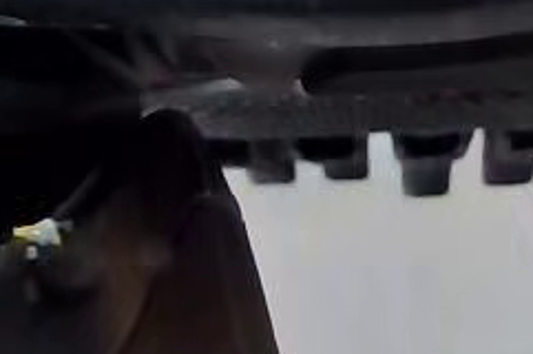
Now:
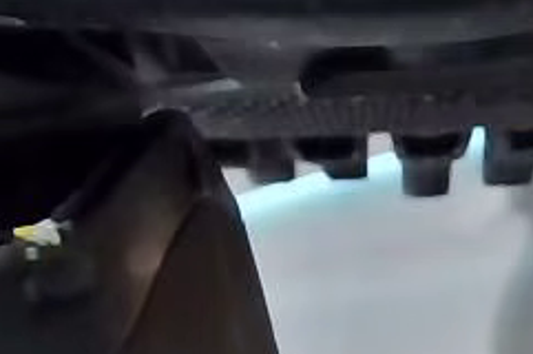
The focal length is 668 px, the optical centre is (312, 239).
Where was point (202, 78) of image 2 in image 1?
on the gripper
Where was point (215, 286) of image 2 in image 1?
on the gripper
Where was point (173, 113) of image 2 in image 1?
on the gripper
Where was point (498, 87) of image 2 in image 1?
on the gripper
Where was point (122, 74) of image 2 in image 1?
on the gripper
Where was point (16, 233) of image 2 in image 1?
on the gripper
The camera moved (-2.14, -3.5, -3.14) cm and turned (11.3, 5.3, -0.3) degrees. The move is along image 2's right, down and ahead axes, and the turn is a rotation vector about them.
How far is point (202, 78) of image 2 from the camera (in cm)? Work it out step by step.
Same point in image 1: it moves with the camera, so can't triangulate
Depth by eye ~ 7.6 cm
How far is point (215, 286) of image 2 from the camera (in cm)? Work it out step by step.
Same point in image 1: it moves with the camera, so can't triangulate
Depth by eye ~ 7.6 cm
